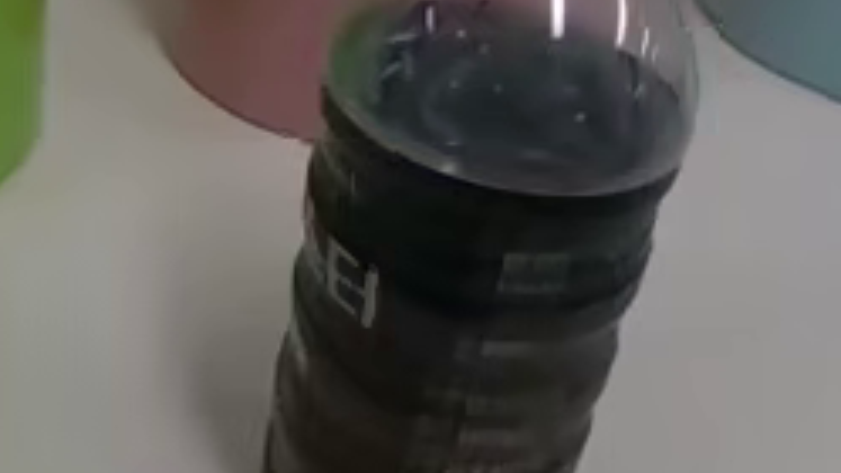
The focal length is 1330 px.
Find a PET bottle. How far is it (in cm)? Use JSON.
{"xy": [488, 224], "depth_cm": 22.6}
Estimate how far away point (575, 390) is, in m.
0.260
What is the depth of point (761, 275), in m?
0.416
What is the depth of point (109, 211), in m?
0.397
